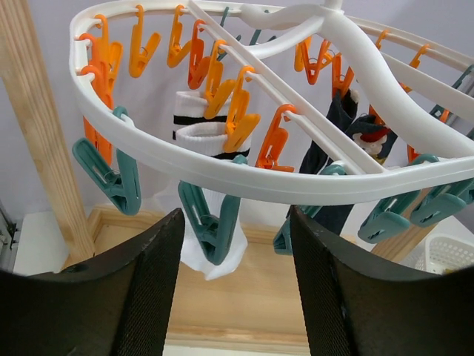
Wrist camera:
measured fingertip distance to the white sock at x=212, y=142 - 126 mm
